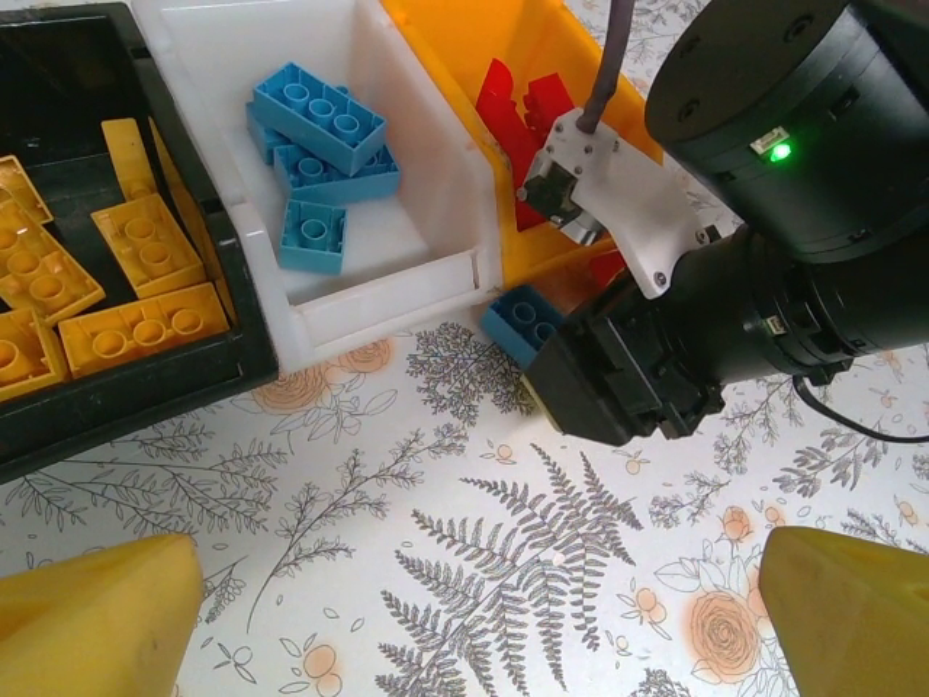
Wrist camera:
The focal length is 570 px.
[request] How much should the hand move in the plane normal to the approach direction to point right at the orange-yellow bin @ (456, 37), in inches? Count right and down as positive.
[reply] [-0.4, -3.7]
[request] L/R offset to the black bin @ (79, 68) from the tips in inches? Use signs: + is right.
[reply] -7.3
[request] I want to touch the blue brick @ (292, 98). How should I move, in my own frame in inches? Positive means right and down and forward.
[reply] [-3.8, -2.4, +10.0]
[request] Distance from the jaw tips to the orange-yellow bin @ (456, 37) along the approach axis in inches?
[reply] 13.3
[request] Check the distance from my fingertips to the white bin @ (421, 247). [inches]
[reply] 10.2
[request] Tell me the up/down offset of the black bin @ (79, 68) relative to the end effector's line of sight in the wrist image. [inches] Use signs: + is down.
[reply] -3.0
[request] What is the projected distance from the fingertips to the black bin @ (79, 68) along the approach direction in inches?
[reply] 8.7
